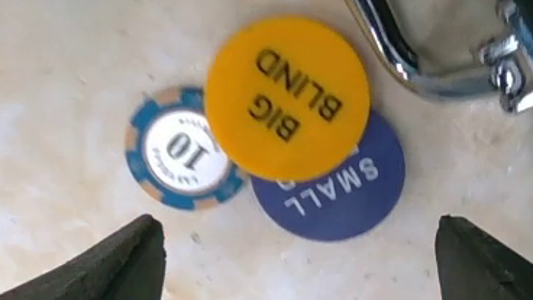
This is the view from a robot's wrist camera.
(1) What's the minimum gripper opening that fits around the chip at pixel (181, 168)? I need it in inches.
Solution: 1.1 inches
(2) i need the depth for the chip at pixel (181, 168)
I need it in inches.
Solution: 7.8 inches
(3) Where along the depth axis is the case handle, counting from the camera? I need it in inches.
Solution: 6.1 inches
